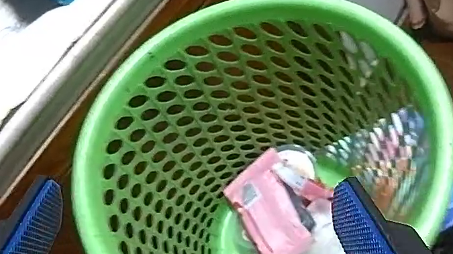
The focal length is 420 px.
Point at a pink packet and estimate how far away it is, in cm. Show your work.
Location: (258, 195)
Edges: (243, 225), (290, 199)
Size in the image = sqrt((290 - 243)^2 + (225 - 199)^2) = 54 px
Physical size: about 5.6 cm
Distance = focal length * physical size / size in the image = 420 * 5.6 / 54 = 43.6 cm
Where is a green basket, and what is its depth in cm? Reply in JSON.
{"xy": [243, 77], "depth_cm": 40.1}
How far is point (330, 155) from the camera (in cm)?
46.1
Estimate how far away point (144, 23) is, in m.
0.36
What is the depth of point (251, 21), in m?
0.36
